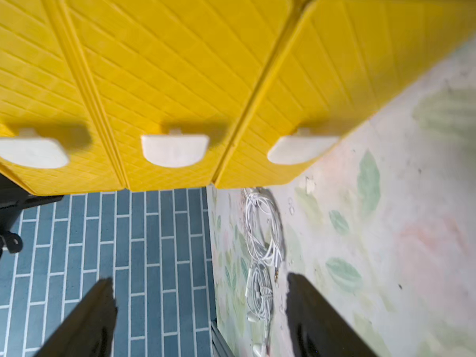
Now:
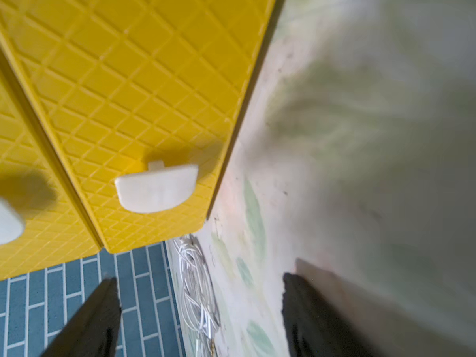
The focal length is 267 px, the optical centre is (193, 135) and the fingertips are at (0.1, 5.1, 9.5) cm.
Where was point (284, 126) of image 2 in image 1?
[435, 122]
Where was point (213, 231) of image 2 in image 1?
[300, 187]
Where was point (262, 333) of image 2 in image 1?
[348, 266]
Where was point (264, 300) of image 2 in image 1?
[359, 243]
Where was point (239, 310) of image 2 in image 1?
[320, 249]
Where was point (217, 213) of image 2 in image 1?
[312, 174]
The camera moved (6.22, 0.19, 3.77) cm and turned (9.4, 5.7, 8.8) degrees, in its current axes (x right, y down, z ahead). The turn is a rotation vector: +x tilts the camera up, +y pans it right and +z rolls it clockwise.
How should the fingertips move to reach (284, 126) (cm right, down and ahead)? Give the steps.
Same point in image 1: (435, 122)
Lens distortion: small
Without the rotation = (435, 122) rotated by (-9.4, -5.7, -8.8) degrees = (388, 133)
Parallax in x = 388 - 284 = 104 px
Pixels from centre = 388 - 193 = 195 px
Depth = (focal length * move right - pixels from centre * move ahead) / parallax = (267 * 6.22 - 195 * 3.77) / 104 = (1660.74 - 735.15) / 104 = 925.59 / 104 = 8.9 cm
Right of the camera = (x - centre x) * depth / focal length = (284 - 193) * 8.9 / 267 = 3.0 cm
Down from the camera = (y - centre y) * depth / focal length = (126 - 135) * 8.9 / 267 = -0.3 cm
From the fingertips = (right, down, depth) - fingertips = (3.0, -0.3, 8.9) - (0.1, 5.1, 9.5) = (2.9, -5.4, -0.6) cm
Between the fingers? no
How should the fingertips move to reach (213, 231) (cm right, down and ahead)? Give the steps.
Same point in image 1: (300, 187)
Lens distortion: small
Without the rotation = (300, 187) rotated by (-9.4, -5.7, -8.8) degrees = (284, 216)
Parallax in x = 284 - 213 = 71 px
Pixels from centre = 284 - 193 = 91 px
Depth = (focal length * move right - pixels from centre * move ahead) / parallax = (267 * 6.22 - 91 * 3.77) / 71 = (1660.74 - 343.07) / 71 = 1317.67 / 71 = 18.6 cm
Right of the camera ≈ 1.4 cm
Down from the camera ≈ 6.3 cm
From the fingertips = (right, down, depth) - fingertips = (1.4, 6.3, 18.6) - (0.1, 5.1, 9.5) = (1.3, 1.2, 9.1) cm
Between the fingers? no
